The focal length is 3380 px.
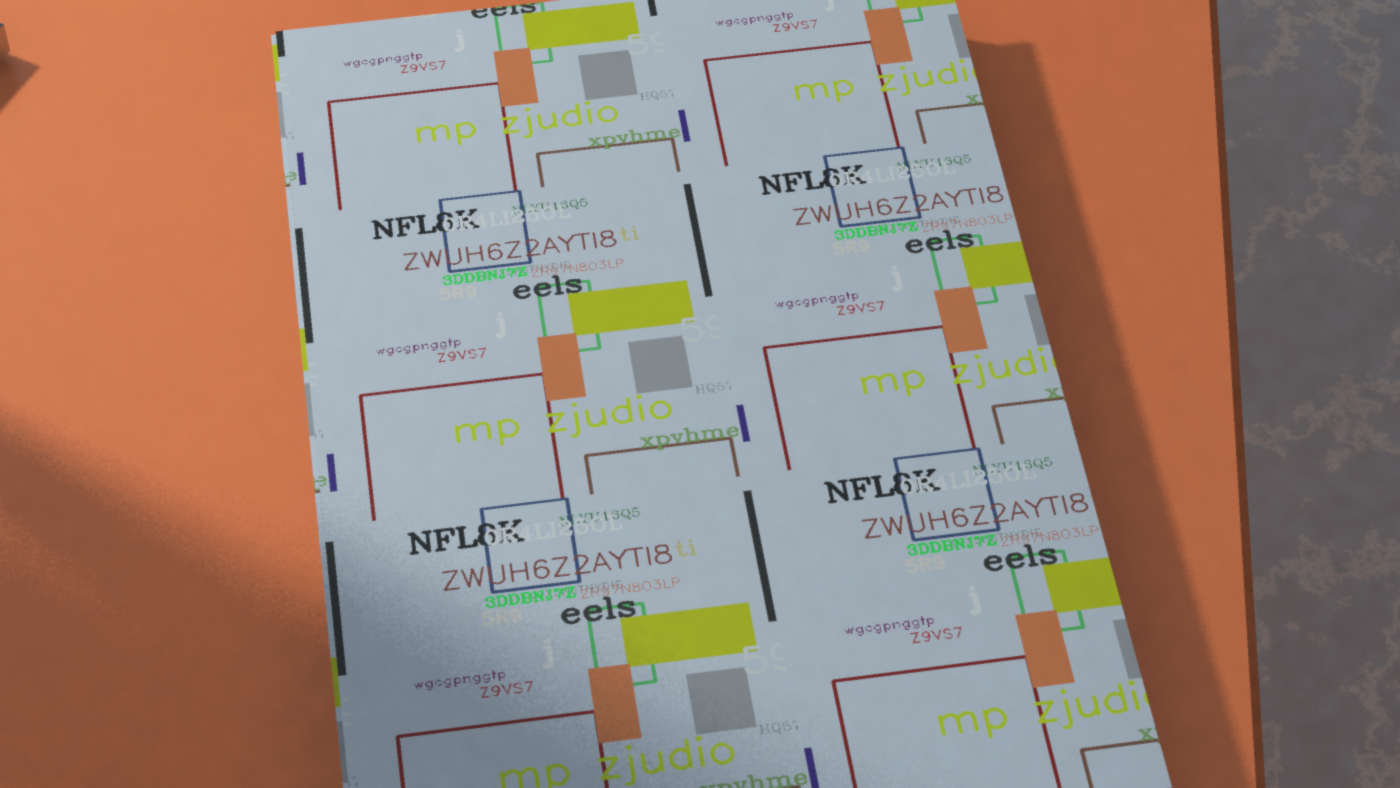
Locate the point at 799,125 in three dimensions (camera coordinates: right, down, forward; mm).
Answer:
(20, -53, 674)

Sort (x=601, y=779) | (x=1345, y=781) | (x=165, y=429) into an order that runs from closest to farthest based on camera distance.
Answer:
(x=601, y=779) < (x=165, y=429) < (x=1345, y=781)

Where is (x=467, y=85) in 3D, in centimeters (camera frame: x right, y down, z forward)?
(-4.7, -6.2, 68.1)

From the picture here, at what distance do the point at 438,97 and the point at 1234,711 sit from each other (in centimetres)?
20.2

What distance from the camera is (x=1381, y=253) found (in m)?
1.497

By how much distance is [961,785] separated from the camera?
0.577 m

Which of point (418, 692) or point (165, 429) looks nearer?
point (418, 692)

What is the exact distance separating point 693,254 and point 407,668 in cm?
10.8

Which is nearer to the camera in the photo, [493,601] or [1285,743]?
[493,601]

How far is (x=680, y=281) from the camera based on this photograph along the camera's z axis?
0.648 m

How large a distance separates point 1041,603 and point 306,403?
14.2cm

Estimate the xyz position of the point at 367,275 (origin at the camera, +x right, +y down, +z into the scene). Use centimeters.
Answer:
(-6.4, -2.3, 65.0)

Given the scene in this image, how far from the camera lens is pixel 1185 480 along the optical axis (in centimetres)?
64.2

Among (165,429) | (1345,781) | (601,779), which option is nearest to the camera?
(601,779)

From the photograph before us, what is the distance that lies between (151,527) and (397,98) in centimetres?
10.3

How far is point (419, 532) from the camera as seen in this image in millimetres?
611

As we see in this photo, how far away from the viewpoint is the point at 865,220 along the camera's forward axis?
65.8 cm

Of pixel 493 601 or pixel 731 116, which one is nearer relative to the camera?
pixel 493 601

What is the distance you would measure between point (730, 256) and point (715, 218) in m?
0.010

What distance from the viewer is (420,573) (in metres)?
0.606

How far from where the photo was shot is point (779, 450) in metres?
0.622

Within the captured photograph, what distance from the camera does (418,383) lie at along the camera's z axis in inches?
24.92

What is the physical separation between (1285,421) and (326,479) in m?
0.878
